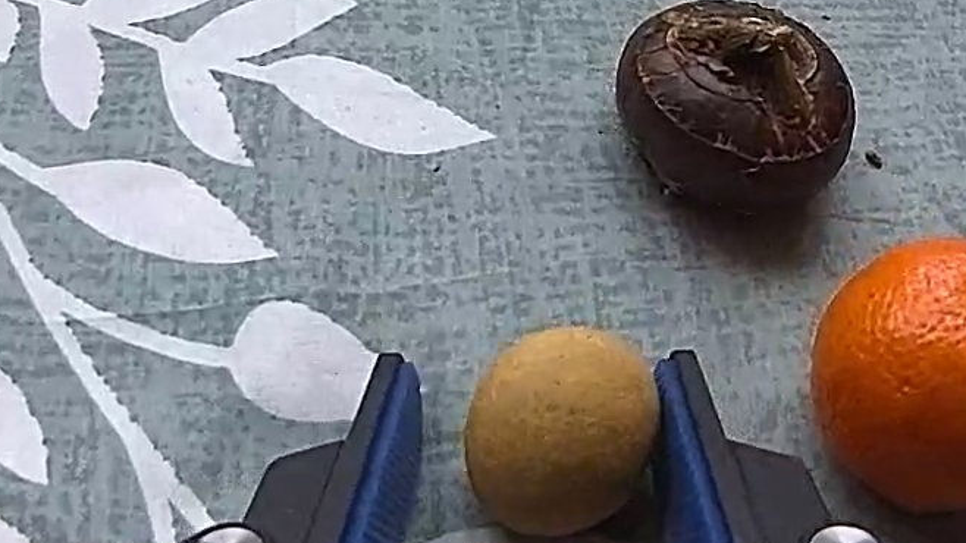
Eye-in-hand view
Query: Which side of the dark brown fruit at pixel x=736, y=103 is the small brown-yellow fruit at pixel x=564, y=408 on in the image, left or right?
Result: left
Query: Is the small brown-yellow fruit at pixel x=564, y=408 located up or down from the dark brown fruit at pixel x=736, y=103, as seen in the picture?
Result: down
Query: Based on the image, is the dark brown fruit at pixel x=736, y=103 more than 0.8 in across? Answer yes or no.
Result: Yes.
